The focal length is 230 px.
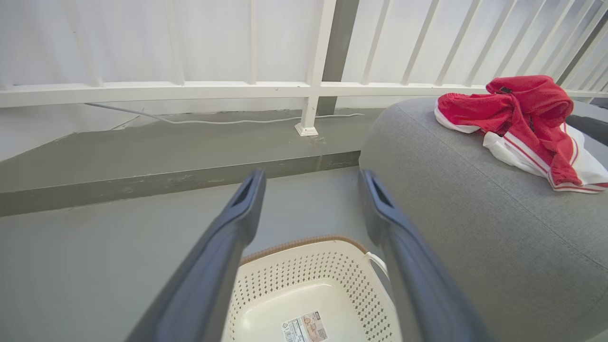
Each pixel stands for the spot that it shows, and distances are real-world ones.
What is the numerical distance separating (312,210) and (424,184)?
327 mm

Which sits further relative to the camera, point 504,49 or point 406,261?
point 504,49

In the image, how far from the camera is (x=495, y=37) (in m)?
0.918

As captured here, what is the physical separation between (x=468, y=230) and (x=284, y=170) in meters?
0.520

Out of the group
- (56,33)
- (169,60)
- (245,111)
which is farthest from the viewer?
(245,111)

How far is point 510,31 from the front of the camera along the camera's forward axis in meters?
0.983

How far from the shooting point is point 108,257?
50.1 centimetres

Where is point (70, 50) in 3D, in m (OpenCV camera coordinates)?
(-0.654, -0.313, 0.607)

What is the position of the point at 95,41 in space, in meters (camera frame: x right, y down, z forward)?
(-0.641, -0.371, 0.675)

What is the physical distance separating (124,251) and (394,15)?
120.7 centimetres

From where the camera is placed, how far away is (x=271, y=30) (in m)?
0.852

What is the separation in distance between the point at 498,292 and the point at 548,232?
125 mm

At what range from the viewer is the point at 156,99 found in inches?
24.39

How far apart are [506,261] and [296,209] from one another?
480mm

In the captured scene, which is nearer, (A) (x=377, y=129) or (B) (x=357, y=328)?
(B) (x=357, y=328)

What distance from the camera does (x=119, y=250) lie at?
517mm

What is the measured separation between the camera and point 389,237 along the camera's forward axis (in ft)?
0.252

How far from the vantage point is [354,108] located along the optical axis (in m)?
1.125

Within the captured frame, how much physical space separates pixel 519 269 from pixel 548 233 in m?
0.067

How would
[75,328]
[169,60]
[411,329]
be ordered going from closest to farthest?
1. [411,329]
2. [75,328]
3. [169,60]

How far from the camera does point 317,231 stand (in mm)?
637

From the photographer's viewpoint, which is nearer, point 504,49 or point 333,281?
point 333,281

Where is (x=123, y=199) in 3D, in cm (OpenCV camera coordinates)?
(-49.4, 10.2, 61.8)
